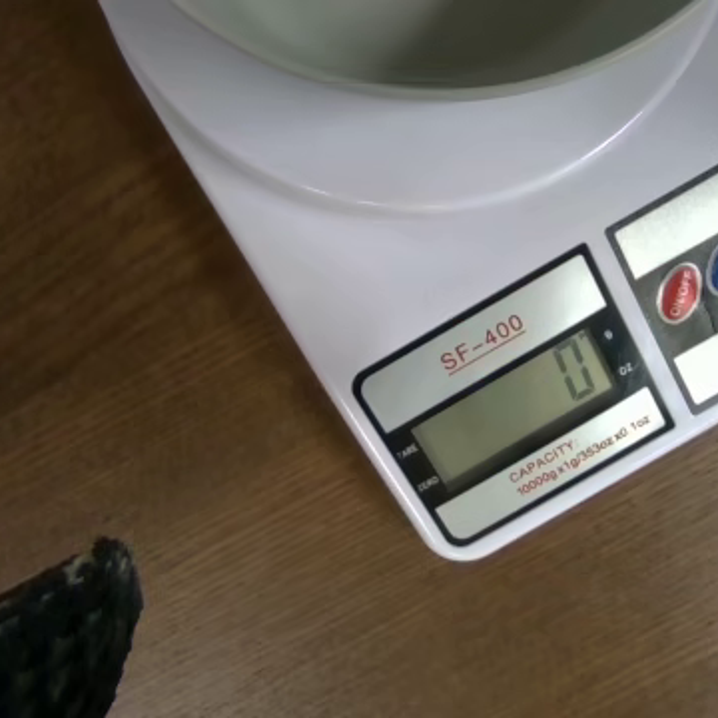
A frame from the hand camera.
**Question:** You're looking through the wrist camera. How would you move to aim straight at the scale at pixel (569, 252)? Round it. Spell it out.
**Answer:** Right three centimetres / up three centimetres.

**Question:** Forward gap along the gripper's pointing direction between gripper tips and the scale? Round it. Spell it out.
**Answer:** Nine centimetres.

